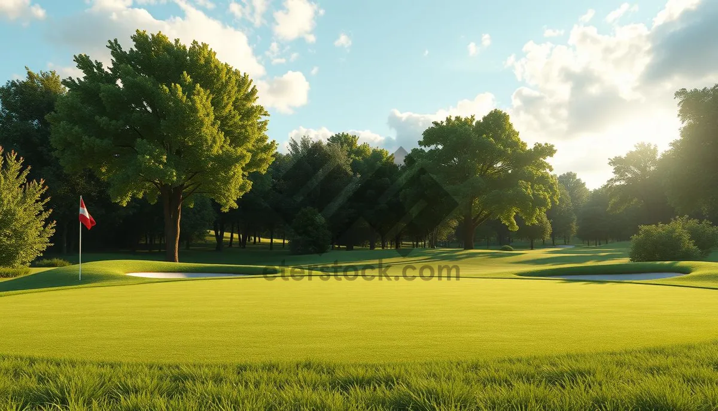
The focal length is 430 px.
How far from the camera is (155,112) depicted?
28.8 m

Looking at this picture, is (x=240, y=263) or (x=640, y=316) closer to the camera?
(x=640, y=316)

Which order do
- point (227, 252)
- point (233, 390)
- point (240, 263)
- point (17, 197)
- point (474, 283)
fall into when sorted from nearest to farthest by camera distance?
point (233, 390), point (474, 283), point (17, 197), point (240, 263), point (227, 252)

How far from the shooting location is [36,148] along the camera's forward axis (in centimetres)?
4116

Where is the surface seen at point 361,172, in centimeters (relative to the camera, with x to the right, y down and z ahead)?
(37, -456, 5869)

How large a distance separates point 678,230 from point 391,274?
807 inches

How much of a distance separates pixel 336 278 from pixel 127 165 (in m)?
17.2

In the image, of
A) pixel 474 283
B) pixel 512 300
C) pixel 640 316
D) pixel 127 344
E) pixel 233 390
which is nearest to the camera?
pixel 233 390

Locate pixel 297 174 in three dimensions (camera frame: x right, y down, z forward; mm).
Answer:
(-7628, -3869, 52688)

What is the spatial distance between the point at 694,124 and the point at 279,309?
147ft

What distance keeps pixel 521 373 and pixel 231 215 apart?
182 ft

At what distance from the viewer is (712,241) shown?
32469mm

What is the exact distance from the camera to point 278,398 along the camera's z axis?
356 cm

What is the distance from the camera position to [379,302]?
9492 millimetres

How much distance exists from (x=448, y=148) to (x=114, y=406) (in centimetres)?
4357

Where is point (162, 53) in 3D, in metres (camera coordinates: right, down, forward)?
(-13.73, -10.64, 29.89)

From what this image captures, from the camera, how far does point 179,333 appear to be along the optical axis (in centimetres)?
590

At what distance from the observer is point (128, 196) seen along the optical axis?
2925cm

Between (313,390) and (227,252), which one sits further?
(227,252)

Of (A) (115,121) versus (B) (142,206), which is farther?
(B) (142,206)

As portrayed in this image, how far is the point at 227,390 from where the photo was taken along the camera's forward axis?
365 centimetres

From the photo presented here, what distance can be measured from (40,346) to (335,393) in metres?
4.06

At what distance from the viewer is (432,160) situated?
46.3 m
